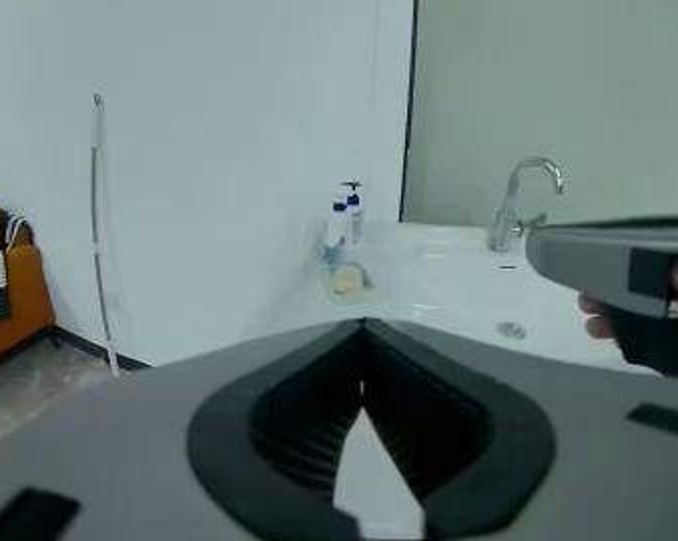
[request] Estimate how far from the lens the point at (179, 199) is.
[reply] That's 89.4 cm.
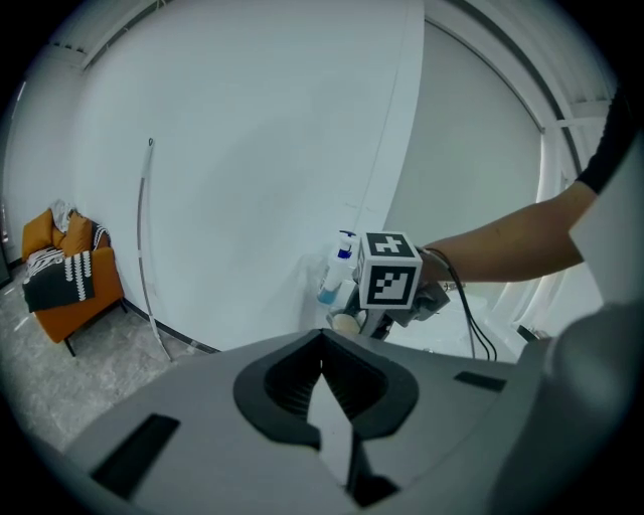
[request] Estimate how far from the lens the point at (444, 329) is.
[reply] That's 47.9 cm.
